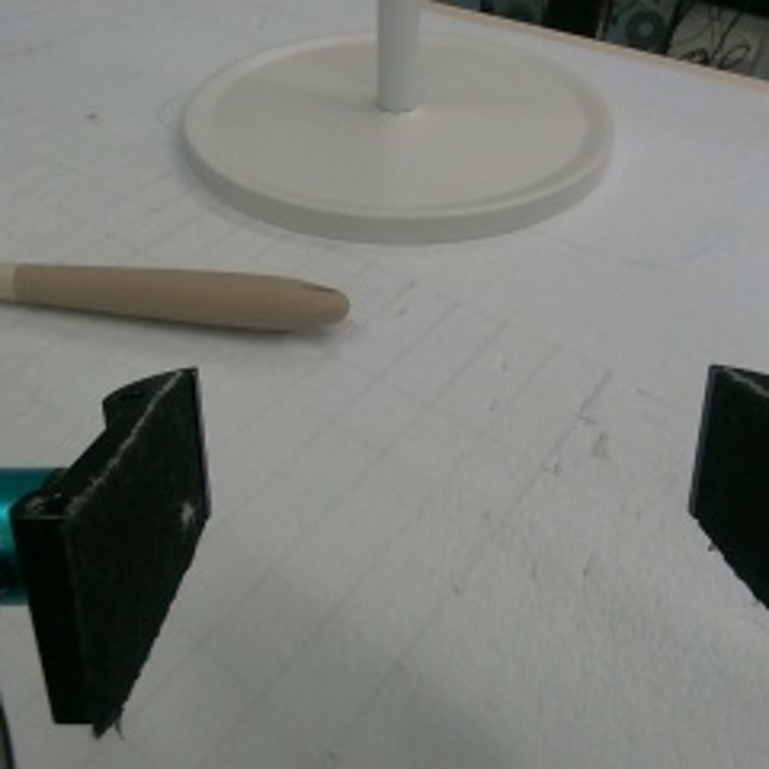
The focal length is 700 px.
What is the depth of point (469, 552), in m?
0.176
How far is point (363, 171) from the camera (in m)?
0.294
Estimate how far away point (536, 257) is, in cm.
26.8
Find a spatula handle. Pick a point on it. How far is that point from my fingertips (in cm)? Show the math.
Where the fingertips would meet: at (432, 437), depth ≈ 11.2 cm
Spatula handle: at (235, 299), depth ≈ 22.6 cm
Forward = object depth − fingertip depth = 22.6 − 11.2 = 11.4 cm
Right of the fingertips ≈ -5.5 cm
Down from the fingertips ≈ -3.6 cm
Distance = √(forward² + right² + down²) = √(11.4² + (-5.5)² + (-3.6)²) = 13.2 cm
